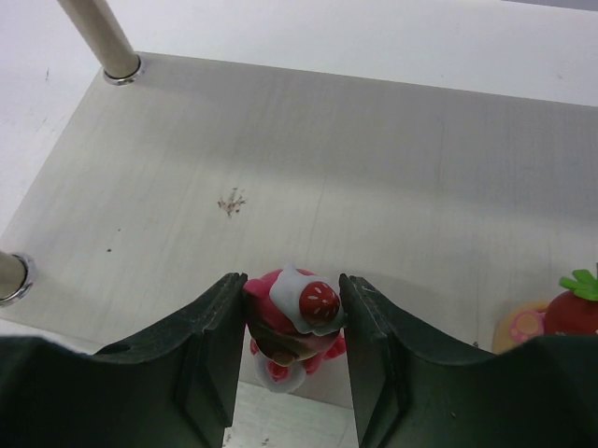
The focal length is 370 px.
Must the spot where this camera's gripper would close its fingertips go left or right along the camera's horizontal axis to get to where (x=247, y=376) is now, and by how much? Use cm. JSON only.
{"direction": "left", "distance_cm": 2.1}

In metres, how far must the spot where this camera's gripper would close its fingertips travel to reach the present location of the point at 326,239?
0.054

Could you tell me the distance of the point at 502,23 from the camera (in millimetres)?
347

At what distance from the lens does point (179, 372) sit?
0.220ft

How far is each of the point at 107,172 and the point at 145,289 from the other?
0.083 m

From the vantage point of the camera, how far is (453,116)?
0.227 meters

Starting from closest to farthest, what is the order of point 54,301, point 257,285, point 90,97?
1. point 257,285
2. point 54,301
3. point 90,97

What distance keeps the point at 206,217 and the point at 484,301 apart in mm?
152

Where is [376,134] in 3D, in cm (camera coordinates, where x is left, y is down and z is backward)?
(-4.8, -5.4, -22.5)

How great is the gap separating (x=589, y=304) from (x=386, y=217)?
9.6 centimetres

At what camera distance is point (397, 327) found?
0.088m

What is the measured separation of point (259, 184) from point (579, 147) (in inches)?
7.42

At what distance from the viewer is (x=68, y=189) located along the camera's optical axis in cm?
22.2

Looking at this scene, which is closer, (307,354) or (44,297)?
(307,354)

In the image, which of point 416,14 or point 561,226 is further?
point 416,14

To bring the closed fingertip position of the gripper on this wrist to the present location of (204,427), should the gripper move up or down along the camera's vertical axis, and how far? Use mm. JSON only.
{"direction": "down", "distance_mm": 28}

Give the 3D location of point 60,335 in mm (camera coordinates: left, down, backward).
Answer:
(122, 58, -188)

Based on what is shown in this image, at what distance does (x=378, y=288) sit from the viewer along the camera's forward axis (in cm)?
18.6

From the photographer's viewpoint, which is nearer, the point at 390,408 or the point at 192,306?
the point at 390,408

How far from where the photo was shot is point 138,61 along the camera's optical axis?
0.258 meters

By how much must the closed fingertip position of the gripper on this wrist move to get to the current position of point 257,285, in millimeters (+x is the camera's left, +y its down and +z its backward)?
(11, 3, 22)

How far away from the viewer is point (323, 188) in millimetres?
212

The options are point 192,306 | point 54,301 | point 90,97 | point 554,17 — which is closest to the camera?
point 192,306

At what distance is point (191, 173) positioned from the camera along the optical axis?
0.221 metres

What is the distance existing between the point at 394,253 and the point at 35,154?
315 millimetres

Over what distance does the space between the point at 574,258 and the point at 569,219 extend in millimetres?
22

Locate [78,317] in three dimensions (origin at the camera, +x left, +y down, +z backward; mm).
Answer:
(114, 49, -189)
